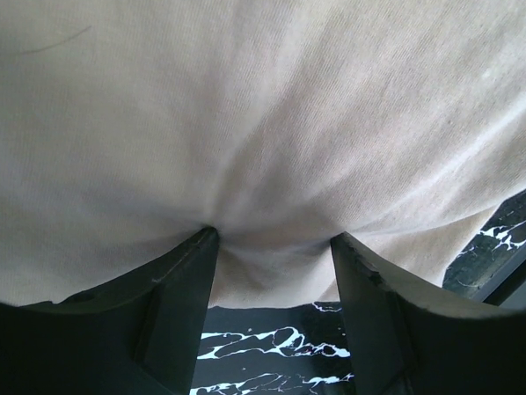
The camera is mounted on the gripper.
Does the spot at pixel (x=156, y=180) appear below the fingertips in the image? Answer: no
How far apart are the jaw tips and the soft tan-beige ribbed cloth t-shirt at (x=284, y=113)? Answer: approx. 5.8cm
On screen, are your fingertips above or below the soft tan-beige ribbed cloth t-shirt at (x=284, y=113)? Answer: below
